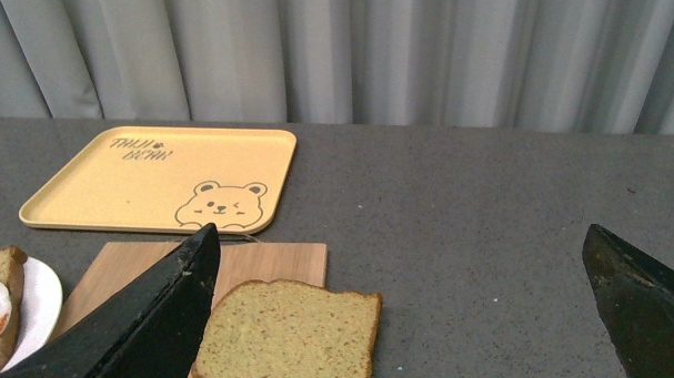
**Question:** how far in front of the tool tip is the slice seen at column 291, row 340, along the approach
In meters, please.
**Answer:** 0.15 m

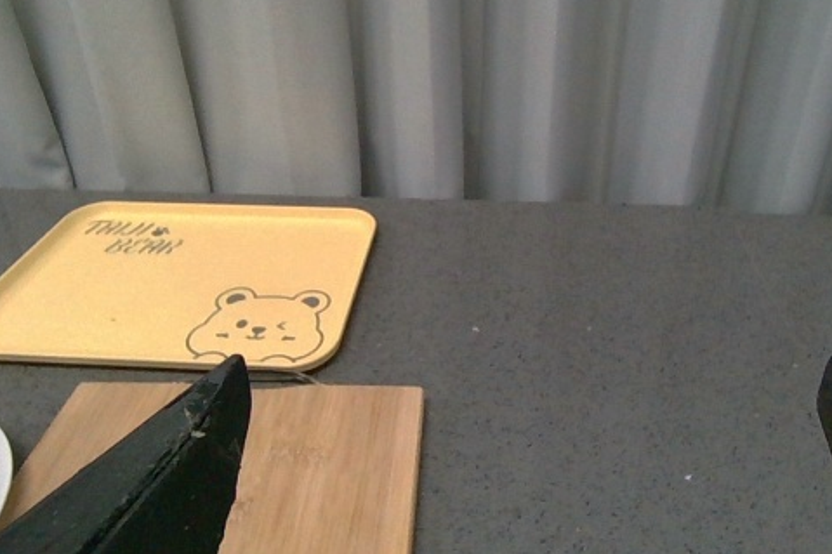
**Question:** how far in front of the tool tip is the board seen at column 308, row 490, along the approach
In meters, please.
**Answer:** 0.19 m

